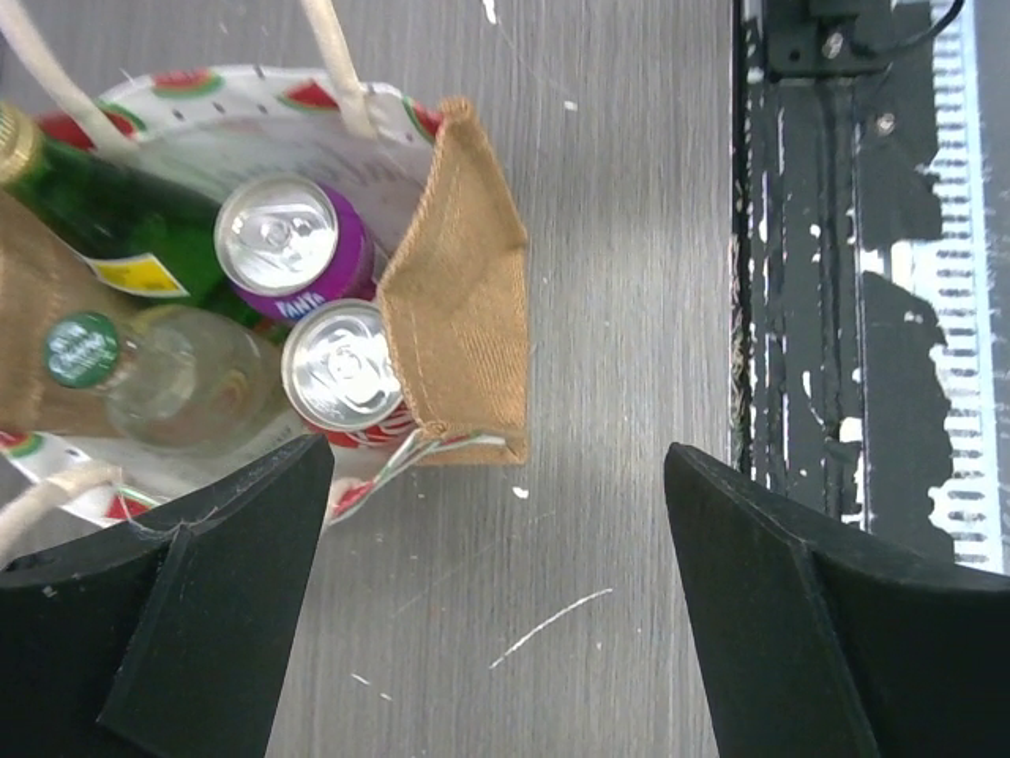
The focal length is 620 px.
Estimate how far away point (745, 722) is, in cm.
10.0
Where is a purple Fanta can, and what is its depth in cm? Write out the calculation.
Position in the image: (295, 251)
Edges: (221, 265), (364, 224)
Span in the image = sqrt((364 - 221)**2 + (265 - 224)**2) = 149 px
Real span ~ 6.2 cm
Depth = focal length * real span / span in the image = 620 * 6.2 / 149 = 25.8 cm
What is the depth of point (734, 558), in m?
0.105
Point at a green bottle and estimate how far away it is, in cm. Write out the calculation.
Position in the image: (138, 228)
Edges: (81, 256), (123, 166)
Span in the image = sqrt((123 - 81)**2 + (256 - 166)**2) = 99 px
Real span ~ 4.0 cm
Depth = focal length * real span / span in the image = 620 * 4.0 / 99 = 25.1 cm
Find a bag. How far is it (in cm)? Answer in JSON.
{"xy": [349, 141], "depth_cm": 27.2}
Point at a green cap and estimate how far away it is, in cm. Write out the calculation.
Position in the image: (82, 343)
Edges: (44, 350), (119, 350)
Span in the image = 119 - 44 = 75 px
Real span ~ 2.4 cm
Depth = focal length * real span / span in the image = 620 * 2.4 / 75 = 19.8 cm
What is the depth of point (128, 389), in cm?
21.9
